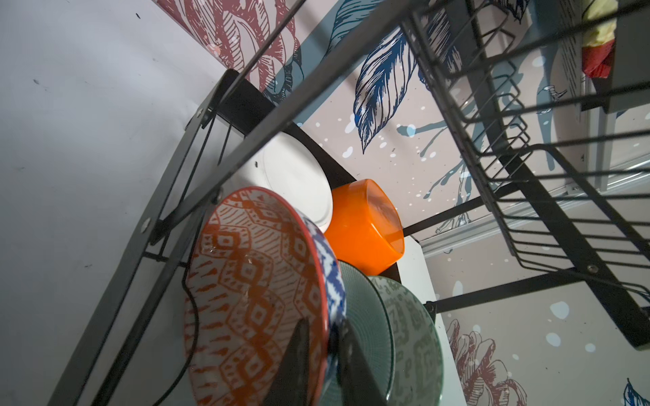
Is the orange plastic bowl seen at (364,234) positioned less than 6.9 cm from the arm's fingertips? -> Nope.
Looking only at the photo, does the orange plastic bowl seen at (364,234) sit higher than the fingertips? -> Yep.
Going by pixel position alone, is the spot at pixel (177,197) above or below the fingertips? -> Above.
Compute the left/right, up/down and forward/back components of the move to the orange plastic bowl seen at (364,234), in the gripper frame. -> 4.4 cm to the right, 4.7 cm down, 13.1 cm forward.
